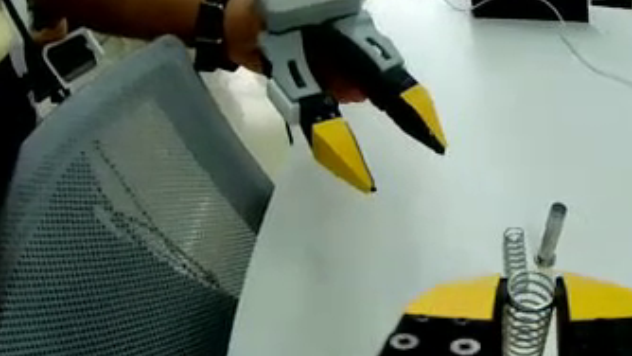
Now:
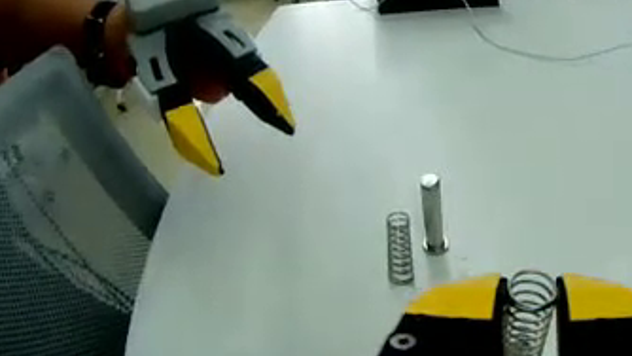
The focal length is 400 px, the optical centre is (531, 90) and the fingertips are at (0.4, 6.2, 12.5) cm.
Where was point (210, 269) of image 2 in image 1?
[319, 267]
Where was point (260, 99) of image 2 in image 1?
[411, 116]
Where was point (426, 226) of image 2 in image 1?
[543, 241]
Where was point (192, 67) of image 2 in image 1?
[328, 69]
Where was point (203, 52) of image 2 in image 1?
[344, 57]
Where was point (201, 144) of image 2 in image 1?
[352, 161]
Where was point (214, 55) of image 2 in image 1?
[358, 64]
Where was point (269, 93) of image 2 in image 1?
[422, 112]
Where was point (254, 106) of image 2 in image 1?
[403, 122]
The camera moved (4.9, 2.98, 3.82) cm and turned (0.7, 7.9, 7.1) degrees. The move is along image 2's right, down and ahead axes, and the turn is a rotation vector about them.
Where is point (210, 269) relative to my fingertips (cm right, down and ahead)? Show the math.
Match in image 1: (319, 267)
Lens distortion: too large to triangulate
Depth ≈ 18.0 cm
Right of the camera ≈ -21.2 cm
Down from the camera ≈ 11.9 cm
From the fingertips = (right, down, depth) − fingertips = (-21.2, 11.9, 18.0) − (0.4, 6.2, 12.5) = (-21.6, 5.7, 5.5) cm
If I closed now, would that point be between the fingertips? no
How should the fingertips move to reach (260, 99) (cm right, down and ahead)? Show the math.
Match in image 1: (411, 116)
Lens distortion: too large to triangulate
Depth ≈ 20.8 cm
Right of the camera ≈ -16.9 cm
Down from the camera ≈ 0.6 cm
From the fingertips = (right, down, depth) − fingertips = (-16.9, 0.6, 20.8) − (0.4, 6.2, 12.5) = (-17.3, -5.6, 8.3) cm
If I closed now, would that point be between the fingertips? no
